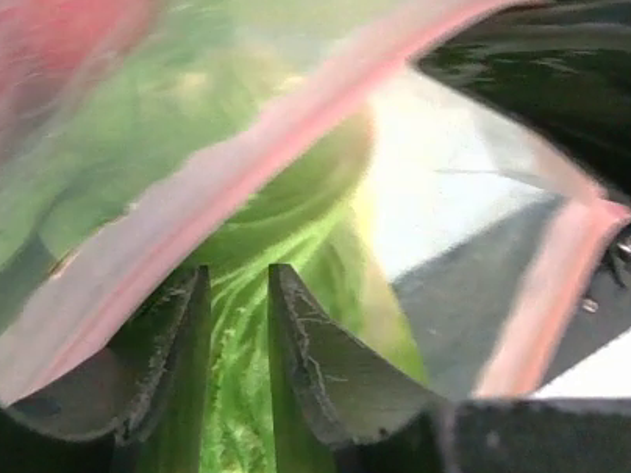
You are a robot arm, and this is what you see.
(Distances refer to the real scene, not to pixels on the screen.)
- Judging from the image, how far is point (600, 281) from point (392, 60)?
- I get 0.466 metres.
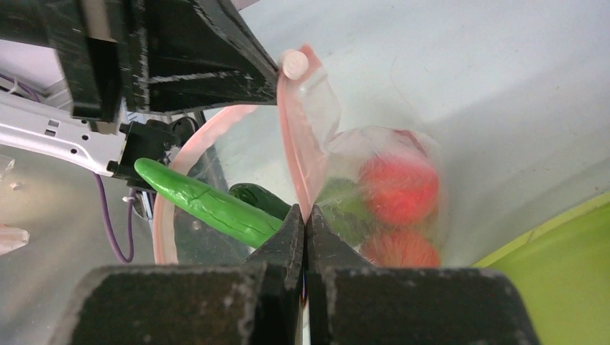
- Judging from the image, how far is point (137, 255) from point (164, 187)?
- I get 0.373 metres.
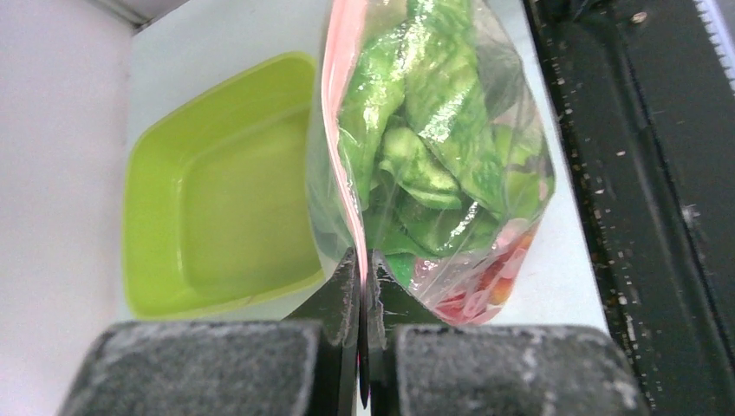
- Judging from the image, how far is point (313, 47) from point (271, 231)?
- I get 0.264 metres.
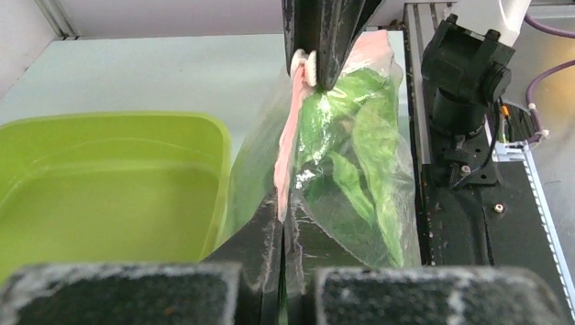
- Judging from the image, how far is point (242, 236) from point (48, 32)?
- I get 0.921 metres.
